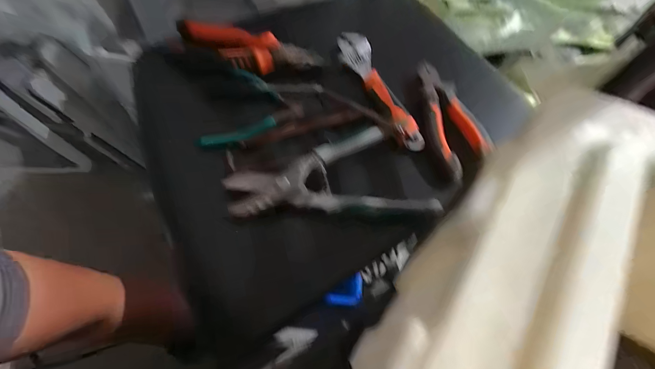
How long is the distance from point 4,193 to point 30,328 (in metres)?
0.860

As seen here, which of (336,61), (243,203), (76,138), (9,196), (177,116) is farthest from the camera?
(9,196)

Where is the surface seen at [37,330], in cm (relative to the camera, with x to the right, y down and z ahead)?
(-25.4, 12.8, 25.2)

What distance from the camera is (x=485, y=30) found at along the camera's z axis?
573mm

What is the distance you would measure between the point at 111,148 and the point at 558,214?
0.873 meters

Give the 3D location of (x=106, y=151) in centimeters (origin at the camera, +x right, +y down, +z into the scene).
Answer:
(-55.5, -8.3, 72.3)

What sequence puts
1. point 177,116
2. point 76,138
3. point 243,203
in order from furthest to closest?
point 76,138
point 177,116
point 243,203

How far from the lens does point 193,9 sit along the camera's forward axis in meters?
0.544

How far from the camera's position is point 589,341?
0.083 meters

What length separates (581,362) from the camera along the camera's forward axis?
0.081 m

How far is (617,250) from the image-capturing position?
0.095 meters

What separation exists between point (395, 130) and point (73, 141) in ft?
2.620

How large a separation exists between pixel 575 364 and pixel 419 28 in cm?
67.5

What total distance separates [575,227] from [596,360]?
0.043m

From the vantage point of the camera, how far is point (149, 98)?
51.8cm

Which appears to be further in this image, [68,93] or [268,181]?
[68,93]

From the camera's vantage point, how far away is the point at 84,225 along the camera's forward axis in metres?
0.866

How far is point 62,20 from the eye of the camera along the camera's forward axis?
0.481 m

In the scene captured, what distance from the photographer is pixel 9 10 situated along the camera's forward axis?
449mm

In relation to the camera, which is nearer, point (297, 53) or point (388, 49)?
point (297, 53)

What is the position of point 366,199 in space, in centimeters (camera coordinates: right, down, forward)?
(3.6, 1.4, 26.0)

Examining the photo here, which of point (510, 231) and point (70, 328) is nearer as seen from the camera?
point (510, 231)

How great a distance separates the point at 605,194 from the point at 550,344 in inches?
2.39
